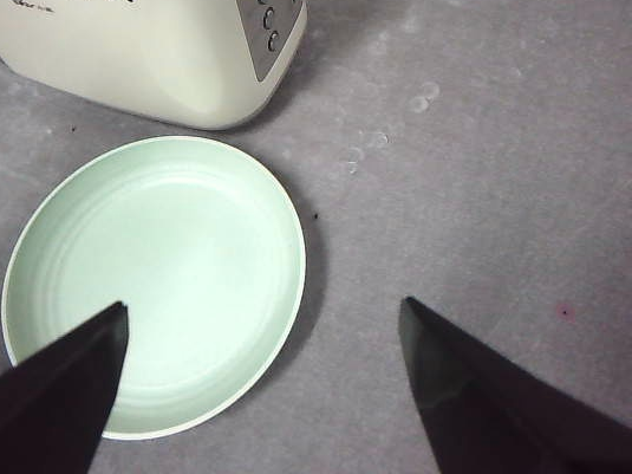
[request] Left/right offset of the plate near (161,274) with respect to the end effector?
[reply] 70 millimetres to the left
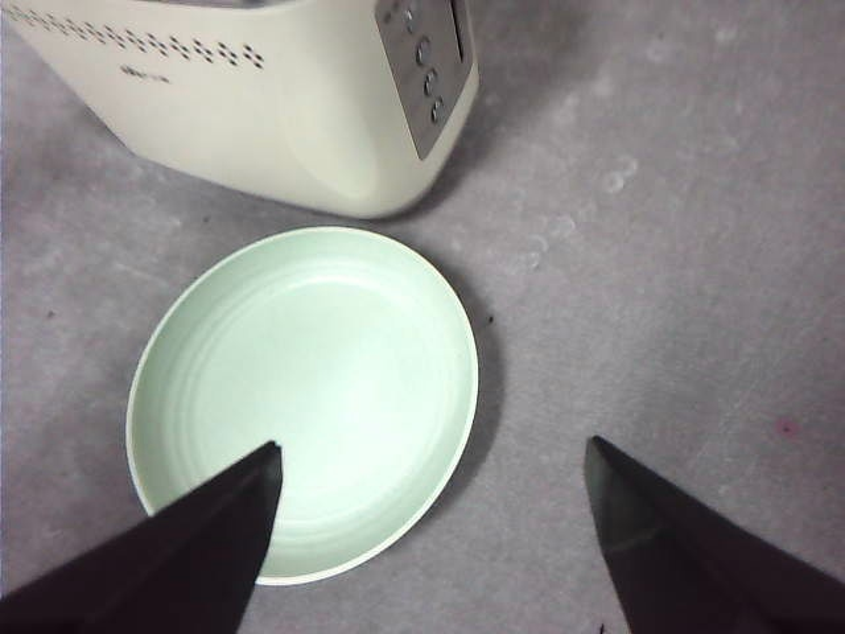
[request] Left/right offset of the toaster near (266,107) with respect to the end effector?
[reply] 82 millimetres to the left
